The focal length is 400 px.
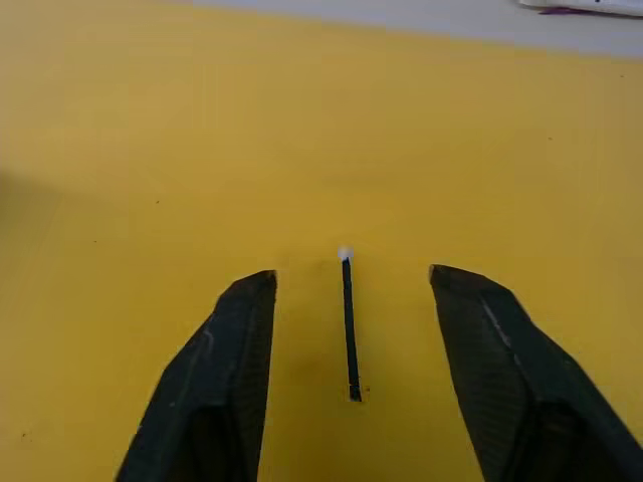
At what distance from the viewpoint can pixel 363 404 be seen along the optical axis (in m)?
0.094

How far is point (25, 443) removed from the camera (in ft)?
0.297

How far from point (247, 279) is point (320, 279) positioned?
0.043 meters

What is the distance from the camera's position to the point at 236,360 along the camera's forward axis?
0.062 metres

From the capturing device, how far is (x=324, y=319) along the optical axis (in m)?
0.115

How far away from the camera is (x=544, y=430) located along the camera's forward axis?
59 millimetres

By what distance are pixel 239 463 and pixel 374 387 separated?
4.4cm

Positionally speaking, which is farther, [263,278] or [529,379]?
[263,278]

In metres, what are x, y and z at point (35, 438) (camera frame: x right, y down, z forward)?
(-0.067, 0.046, 0.091)

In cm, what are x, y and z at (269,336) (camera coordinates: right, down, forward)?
(-1.1, 2.1, 8.5)

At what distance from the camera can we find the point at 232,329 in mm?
68

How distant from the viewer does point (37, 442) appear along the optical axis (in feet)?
0.296

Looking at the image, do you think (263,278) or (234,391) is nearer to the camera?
(234,391)

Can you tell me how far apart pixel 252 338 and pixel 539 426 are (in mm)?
47

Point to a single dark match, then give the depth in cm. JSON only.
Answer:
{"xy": [349, 325], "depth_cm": 11.3}

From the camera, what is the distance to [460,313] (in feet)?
0.261

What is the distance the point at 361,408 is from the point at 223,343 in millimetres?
44
